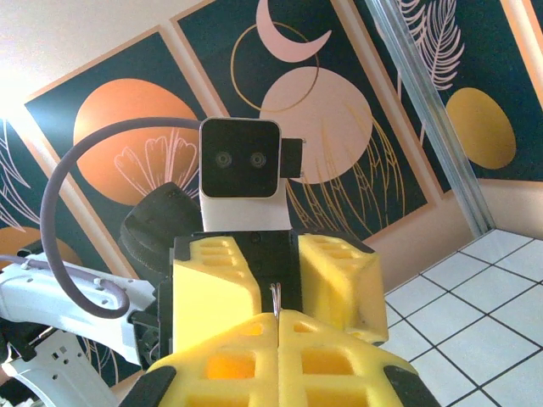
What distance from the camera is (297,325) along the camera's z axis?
0.267 feet

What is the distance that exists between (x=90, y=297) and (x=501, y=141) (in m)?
0.717

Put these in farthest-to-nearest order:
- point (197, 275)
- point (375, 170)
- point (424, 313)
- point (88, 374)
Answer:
point (375, 170), point (424, 313), point (88, 374), point (197, 275)

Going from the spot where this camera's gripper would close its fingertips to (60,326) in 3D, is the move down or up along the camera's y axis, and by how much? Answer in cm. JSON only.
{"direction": "down", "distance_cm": 8.3}

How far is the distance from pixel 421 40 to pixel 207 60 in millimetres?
444

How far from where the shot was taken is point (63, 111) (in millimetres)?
676

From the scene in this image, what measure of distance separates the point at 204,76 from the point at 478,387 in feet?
2.329

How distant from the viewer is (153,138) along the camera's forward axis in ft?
2.312

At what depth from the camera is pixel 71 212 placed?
70.7 centimetres

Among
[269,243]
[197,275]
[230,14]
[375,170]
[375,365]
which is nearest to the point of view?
[375,365]

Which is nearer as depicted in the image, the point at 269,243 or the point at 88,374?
the point at 269,243

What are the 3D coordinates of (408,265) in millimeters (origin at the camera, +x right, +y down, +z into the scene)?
(327, 140, 797)

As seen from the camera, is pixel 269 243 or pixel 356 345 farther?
pixel 269 243

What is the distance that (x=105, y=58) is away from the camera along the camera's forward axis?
2.210 ft

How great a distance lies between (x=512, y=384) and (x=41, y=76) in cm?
93.7

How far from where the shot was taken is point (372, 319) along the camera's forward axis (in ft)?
0.355

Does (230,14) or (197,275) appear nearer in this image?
(197,275)

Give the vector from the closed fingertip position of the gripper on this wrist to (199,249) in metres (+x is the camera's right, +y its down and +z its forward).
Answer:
(-0.030, -0.018, 0.038)

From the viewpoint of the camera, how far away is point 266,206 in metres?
0.188

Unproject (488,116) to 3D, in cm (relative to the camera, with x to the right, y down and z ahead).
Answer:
(41.0, -17.1, 62.8)

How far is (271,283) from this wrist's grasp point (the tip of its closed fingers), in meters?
0.079

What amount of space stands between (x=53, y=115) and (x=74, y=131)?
0.049 metres

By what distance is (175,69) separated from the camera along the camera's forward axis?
2.273 ft

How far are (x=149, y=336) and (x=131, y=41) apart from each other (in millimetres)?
627

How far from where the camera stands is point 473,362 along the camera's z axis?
1.553ft

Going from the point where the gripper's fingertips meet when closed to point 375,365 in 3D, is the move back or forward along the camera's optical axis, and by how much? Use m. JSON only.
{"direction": "back", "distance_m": 0.031}

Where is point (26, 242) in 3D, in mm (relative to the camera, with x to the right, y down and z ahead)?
(-520, 76, 706)
